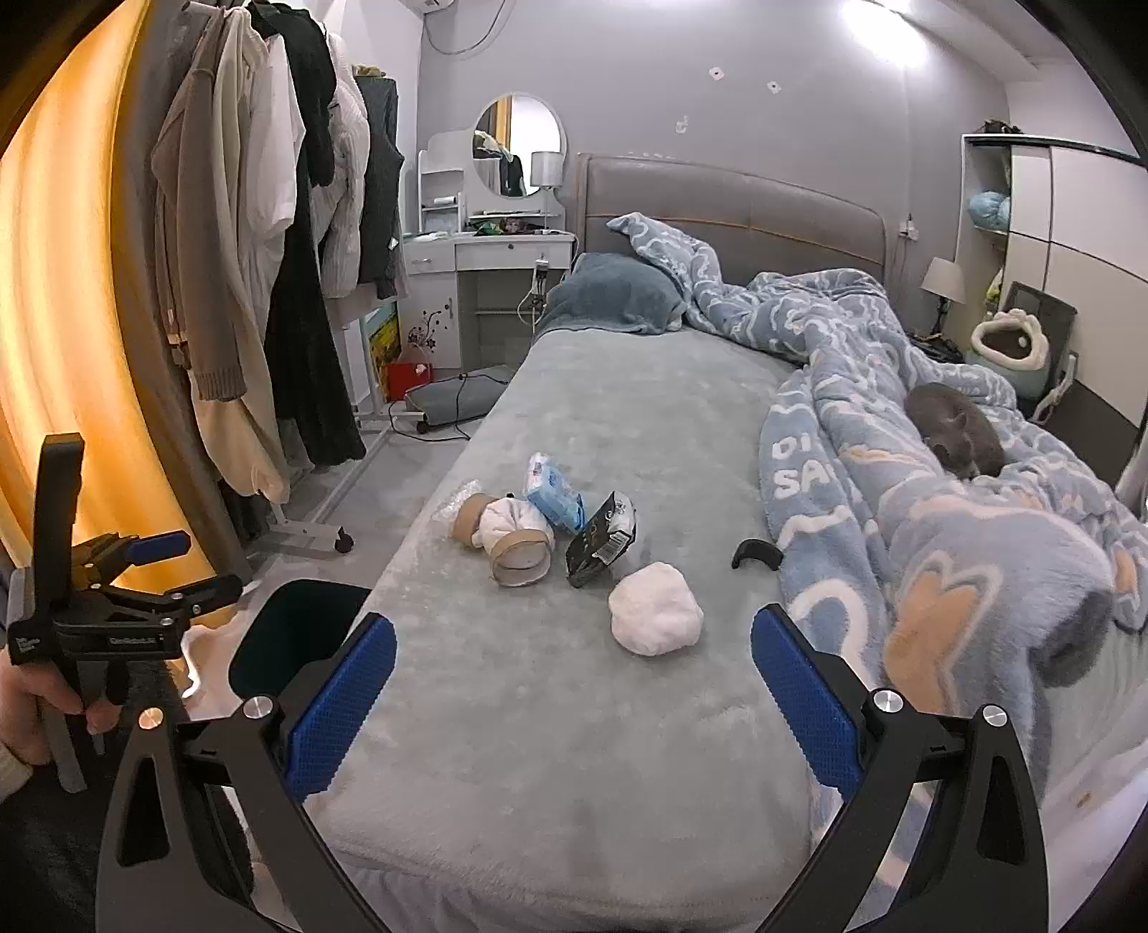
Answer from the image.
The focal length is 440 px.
> Does the white ball at column 655, row 610 measure wider than 0.16 meters across?
No.
> Which sits in front relative to the camera, the white ball at column 655, row 610 or the grey-blue pillow at column 608, row 289? Answer in a sentence.
Of the white ball at column 655, row 610 and the grey-blue pillow at column 608, row 289, the lower depth value goes to the white ball.
> closer one? the grey padded headboard at column 763, row 224 / the blue blanket at column 946, row 571
Answer in a sentence.
Of the blue blanket at column 946, row 571 and the grey padded headboard at column 763, row 224, the one nearer the lens is the blue blanket.
> Find the distance between the blue blanket at column 946, row 571 and the grey-blue pillow at column 608, row 289. Answer in a sentence.
The vector from the blue blanket at column 946, row 571 to the grey-blue pillow at column 608, row 289 has a length of 1.166 meters.
